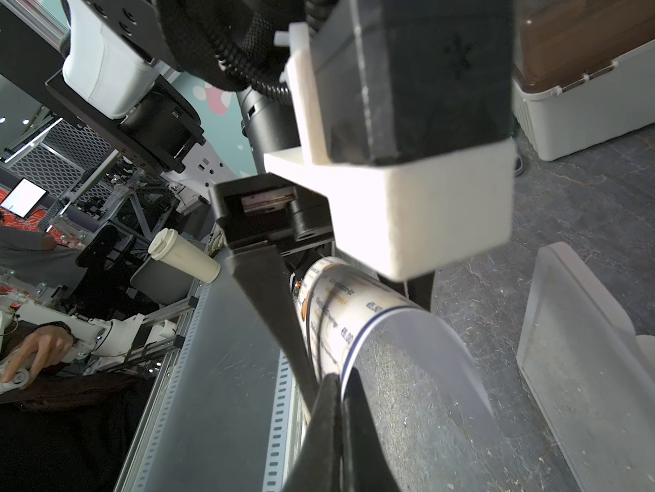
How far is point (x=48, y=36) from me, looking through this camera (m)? Depth: 0.554 meters.
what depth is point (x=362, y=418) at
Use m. About 0.073 meters from the camera.
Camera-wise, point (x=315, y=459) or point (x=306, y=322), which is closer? Point (x=315, y=459), by the look of it.
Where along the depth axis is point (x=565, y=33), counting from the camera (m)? Looks like 0.297 meters.
